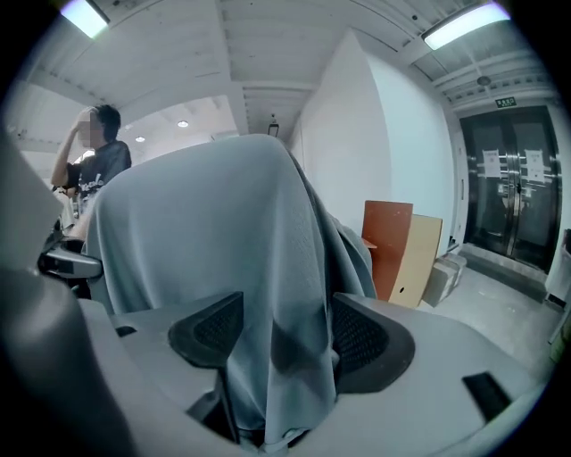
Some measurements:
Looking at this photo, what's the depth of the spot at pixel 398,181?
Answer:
79 centimetres
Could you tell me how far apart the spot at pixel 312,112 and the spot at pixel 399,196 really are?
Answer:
199 centimetres
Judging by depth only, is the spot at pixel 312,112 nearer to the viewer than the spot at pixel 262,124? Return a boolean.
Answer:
true
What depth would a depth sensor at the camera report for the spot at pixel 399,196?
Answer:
82 centimetres
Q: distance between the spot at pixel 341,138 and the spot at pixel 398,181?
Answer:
84 centimetres
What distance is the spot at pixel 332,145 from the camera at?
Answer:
148 centimetres
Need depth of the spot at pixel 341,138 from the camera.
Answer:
128 centimetres
